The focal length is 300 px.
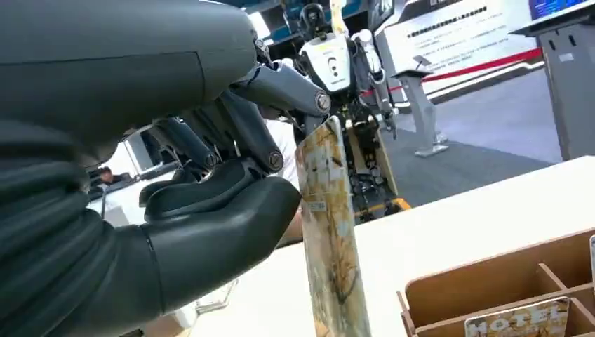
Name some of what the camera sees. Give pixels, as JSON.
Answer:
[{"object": "yellow-patterned card", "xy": [326, 232]}, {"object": "box", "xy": [491, 295]}]

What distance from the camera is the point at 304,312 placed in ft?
1.48
